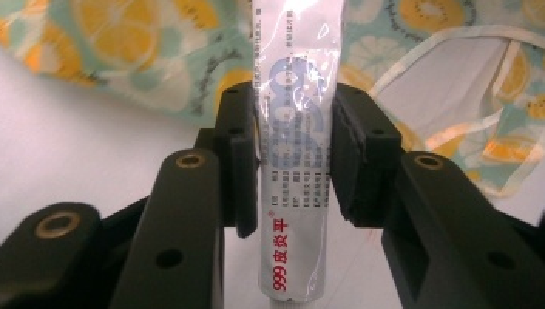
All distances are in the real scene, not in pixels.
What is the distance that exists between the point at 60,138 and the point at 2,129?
33 millimetres

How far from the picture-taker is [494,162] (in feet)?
0.768

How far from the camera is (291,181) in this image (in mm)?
92

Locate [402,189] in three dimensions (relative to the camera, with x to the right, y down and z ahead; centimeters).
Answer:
(3.0, 0.8, 7.8)

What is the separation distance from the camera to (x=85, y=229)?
0.059 meters

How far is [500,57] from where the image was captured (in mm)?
248

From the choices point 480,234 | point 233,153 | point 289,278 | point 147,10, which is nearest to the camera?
point 480,234

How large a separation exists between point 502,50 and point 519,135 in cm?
6.5

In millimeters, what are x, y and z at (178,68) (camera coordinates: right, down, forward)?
(-52, -48, 184)

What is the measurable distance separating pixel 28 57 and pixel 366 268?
231mm

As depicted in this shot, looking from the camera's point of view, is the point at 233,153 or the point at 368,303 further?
the point at 368,303

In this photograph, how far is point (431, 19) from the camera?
24.3cm

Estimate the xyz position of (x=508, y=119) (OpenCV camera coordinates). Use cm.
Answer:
(17.1, -2.5, 24.3)

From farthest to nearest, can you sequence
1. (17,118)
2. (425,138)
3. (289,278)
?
(425,138) > (17,118) > (289,278)

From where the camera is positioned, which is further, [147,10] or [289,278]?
[147,10]

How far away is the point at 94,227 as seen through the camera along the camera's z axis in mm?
61

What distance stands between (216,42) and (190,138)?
0.060 meters

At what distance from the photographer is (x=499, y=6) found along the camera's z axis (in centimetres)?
24.3

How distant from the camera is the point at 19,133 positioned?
194 mm

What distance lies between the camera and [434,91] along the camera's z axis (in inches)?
9.31

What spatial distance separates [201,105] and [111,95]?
6.7 centimetres

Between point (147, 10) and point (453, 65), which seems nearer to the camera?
point (147, 10)

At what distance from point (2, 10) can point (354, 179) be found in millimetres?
243
